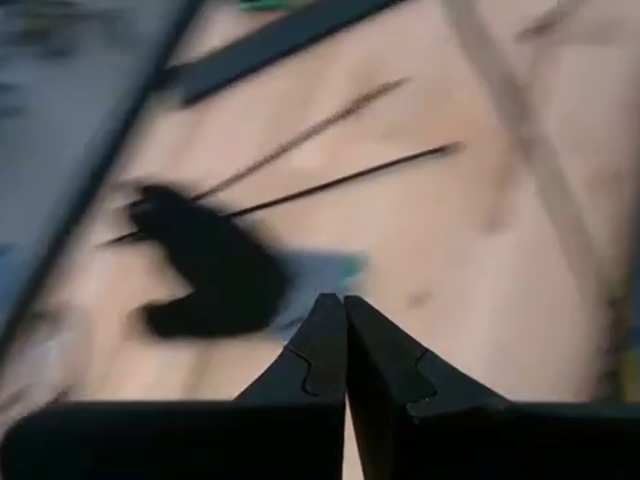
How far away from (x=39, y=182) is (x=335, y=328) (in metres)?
1.66

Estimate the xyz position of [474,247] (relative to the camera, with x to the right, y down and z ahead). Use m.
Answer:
(0.105, 0.005, 0.297)

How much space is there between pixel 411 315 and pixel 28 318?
33.8cm

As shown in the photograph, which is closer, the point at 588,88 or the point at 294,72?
the point at 588,88

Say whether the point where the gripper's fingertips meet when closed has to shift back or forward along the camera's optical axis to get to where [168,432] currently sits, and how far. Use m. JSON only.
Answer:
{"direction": "back", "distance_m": 0.076}

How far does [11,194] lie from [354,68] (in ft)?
4.93

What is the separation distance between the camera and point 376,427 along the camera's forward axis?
7.5 centimetres

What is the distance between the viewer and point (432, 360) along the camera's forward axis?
7.2 cm

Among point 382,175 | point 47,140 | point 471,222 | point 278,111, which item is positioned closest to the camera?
point 471,222

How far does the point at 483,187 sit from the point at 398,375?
0.27m

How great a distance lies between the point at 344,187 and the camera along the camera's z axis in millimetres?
345

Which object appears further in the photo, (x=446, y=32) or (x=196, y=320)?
(x=446, y=32)

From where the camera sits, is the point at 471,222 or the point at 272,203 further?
the point at 272,203

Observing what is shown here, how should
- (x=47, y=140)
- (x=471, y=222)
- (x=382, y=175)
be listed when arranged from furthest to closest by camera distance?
(x=47, y=140)
(x=382, y=175)
(x=471, y=222)

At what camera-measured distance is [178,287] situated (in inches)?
13.91

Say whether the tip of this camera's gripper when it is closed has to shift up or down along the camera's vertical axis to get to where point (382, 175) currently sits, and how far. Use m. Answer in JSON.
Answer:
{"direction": "up", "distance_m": 0.070}

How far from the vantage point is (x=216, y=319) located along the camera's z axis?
12.66 inches

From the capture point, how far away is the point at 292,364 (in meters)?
0.07

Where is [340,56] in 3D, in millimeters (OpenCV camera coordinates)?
(19, -169, 399)

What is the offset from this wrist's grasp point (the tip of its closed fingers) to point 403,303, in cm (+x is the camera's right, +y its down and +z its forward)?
(5.0, 2.3, 18.6)

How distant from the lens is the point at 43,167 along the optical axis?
1446 millimetres

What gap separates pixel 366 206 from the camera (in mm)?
333

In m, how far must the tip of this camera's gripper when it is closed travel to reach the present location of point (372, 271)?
0.20

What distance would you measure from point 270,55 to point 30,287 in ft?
1.04

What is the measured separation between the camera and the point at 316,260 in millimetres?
321

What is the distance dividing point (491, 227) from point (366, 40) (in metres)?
0.21

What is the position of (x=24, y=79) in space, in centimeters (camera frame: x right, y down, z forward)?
(-107.1, -58.3, 152.4)
